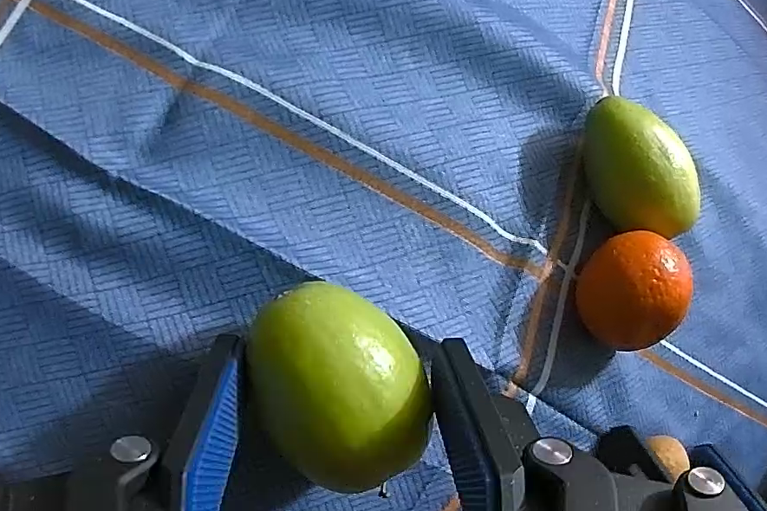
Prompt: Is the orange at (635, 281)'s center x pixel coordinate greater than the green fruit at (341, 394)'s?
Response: Yes.

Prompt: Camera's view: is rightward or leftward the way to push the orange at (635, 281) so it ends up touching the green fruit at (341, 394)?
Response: Leftward.

